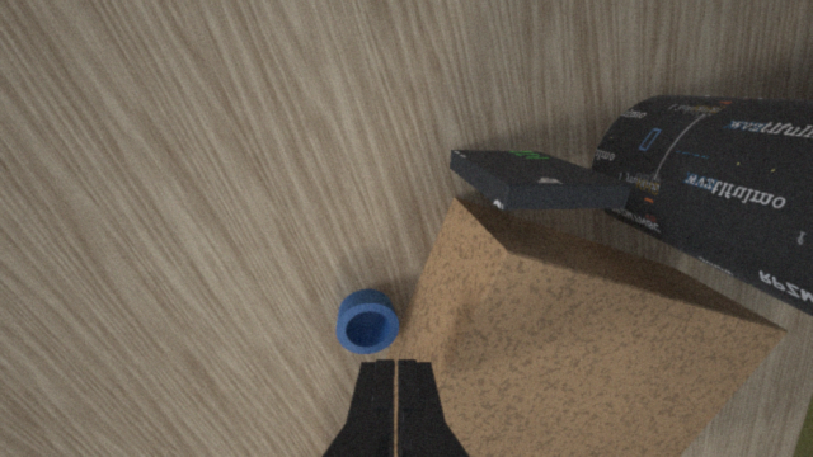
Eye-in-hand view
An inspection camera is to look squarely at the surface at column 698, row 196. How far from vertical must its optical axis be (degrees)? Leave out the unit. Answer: 90
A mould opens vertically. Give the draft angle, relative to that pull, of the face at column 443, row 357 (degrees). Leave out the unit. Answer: 1
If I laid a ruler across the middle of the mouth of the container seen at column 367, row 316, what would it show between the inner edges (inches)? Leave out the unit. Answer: 0.9
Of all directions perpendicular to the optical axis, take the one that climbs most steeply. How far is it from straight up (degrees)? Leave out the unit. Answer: 65
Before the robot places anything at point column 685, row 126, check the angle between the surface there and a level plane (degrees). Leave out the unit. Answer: 90
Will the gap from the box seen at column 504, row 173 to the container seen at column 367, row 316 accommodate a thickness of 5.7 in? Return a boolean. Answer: false
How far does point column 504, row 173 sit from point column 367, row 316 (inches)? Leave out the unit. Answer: 4.4
